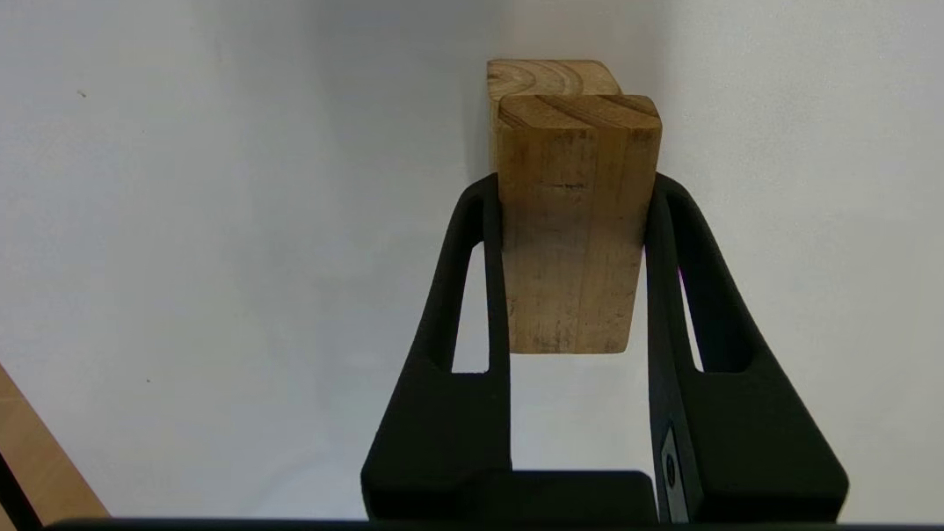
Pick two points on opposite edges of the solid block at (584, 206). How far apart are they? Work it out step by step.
Actual span: about 3.1 cm
Opposite edges: (501, 206), (649, 206)
Apparent span = 649 - 501 = 148 px
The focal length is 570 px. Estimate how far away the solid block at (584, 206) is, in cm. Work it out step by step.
Distance = focal length * actual span / apparent span = 570 * 3.1 / 148 = 11.9 cm
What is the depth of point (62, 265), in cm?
16.1
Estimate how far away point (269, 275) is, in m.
0.168
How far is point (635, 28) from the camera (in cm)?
13.9
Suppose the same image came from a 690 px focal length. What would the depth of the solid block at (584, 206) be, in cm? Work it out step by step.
Distance = focal length * actual span / apparent span = 690 * 3.1 / 148 = 14.5 cm
